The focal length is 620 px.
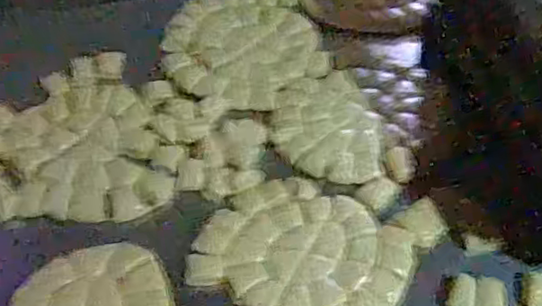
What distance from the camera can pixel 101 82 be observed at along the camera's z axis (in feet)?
2.714

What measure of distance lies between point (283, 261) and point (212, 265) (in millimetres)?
76

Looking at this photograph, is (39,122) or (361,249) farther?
(39,122)

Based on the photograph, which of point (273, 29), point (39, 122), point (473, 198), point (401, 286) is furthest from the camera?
point (273, 29)

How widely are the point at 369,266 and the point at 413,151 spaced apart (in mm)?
179

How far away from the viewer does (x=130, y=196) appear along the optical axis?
717 mm

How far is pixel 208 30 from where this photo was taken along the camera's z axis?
883 millimetres

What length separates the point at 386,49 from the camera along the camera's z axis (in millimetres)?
902

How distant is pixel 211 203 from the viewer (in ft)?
2.320

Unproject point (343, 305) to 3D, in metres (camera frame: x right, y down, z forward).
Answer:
(0.075, 0.158, 0.629)

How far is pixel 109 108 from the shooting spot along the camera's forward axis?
0.802 metres

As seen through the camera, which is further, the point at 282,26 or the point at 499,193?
the point at 282,26

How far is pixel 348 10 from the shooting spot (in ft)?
3.018

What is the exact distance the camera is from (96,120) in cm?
78.9

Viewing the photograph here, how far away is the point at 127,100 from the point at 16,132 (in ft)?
0.448

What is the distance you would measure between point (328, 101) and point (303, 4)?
19.6 cm

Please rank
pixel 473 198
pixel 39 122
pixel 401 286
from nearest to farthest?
1. pixel 401 286
2. pixel 473 198
3. pixel 39 122

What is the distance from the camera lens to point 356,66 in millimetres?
852

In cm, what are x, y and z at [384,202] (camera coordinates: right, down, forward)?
(13.1, 5.8, 70.7)

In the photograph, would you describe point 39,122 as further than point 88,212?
Yes

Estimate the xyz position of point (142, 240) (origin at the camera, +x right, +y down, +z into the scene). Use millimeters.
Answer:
(-141, 97, 684)

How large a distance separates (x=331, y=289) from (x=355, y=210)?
0.104 meters

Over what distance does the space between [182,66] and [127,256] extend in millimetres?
287
